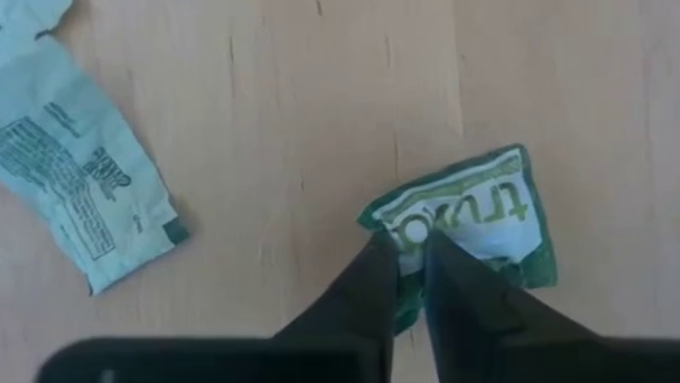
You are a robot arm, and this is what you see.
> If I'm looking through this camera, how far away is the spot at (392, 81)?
4.2 in
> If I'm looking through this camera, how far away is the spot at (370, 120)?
4.3 in
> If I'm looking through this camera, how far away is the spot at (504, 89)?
4.1 in
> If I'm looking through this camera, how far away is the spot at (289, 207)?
4.4 in
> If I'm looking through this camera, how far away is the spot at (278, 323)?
4.5 in
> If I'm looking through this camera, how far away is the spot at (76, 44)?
4.4 in
